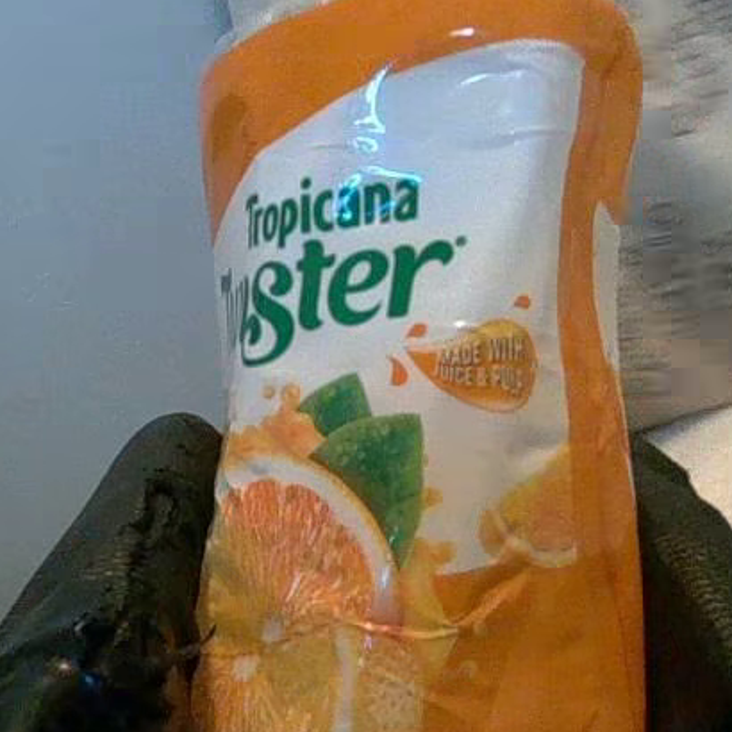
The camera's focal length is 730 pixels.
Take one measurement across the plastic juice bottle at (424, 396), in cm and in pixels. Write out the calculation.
Physical span ~ 3.8 cm
Opposite edges: (229, 396), (618, 396)
Span in pixels = 618 - 229 = 389 px
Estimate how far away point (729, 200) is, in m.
0.416
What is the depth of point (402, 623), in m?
0.062
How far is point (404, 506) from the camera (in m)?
0.063
